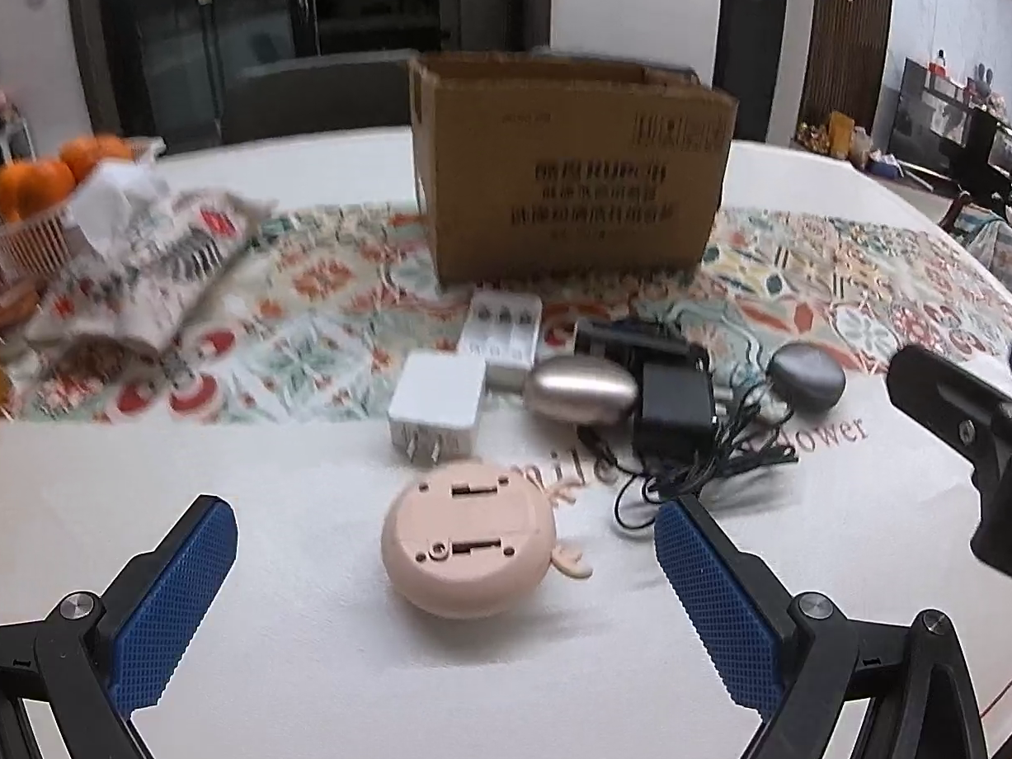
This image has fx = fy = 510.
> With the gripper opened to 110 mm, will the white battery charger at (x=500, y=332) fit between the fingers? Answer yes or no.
Yes
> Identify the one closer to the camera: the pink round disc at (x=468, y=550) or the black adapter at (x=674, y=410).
It looks like the pink round disc is nearer.
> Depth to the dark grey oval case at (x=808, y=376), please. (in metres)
Depth: 0.257 m.
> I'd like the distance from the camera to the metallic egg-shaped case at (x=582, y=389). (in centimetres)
Estimated at 25.1 cm.
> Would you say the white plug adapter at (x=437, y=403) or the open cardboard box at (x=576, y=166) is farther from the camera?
The open cardboard box, it's more distant.
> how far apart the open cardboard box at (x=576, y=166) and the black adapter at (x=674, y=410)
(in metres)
Roughly 0.177 m in a straight line.
